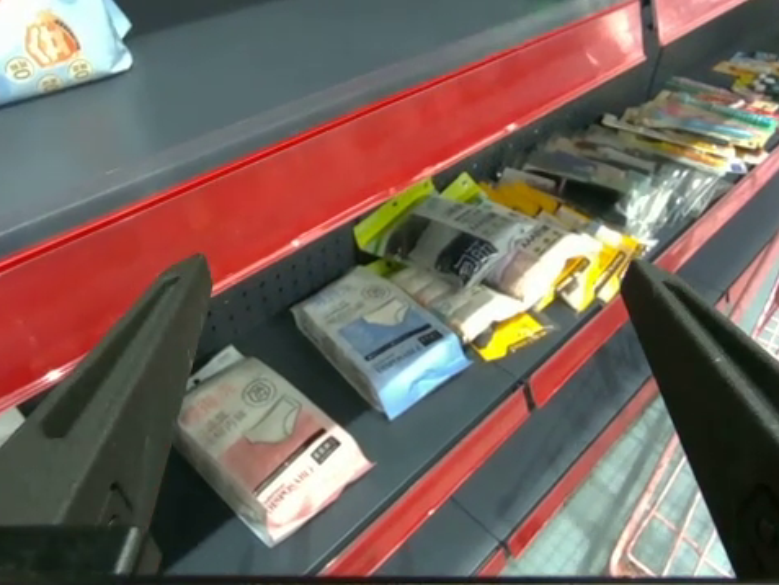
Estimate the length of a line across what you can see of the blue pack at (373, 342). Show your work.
Actual span ≈ 12.3 cm
Edge pixels: (341, 373), (415, 304)
Span in the image = √((415 - 341)² + (373 - 304)²) = 101 px
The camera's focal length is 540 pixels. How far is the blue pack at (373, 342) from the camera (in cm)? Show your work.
Depth = focal length × actual span / span in the image = 540 × 12.3 / 101 = 65.8 cm
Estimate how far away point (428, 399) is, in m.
0.613
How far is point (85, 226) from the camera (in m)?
0.170
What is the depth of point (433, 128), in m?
0.247
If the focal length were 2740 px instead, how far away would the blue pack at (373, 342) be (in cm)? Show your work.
Depth = focal length × actual span / span in the image = 2740 × 12.3 / 101 = 333.7 cm
